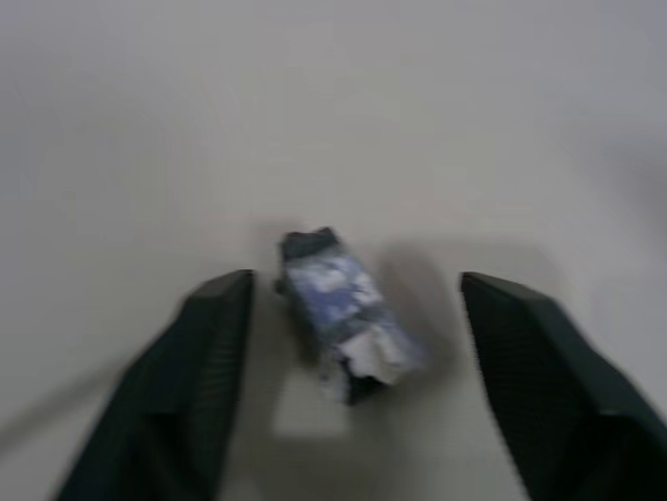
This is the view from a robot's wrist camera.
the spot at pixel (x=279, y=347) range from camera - 99 mm
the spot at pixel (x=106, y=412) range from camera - 63 mm
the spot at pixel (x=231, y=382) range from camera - 81 mm
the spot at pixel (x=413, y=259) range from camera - 111 mm
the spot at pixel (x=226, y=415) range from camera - 79 mm
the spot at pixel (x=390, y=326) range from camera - 86 mm
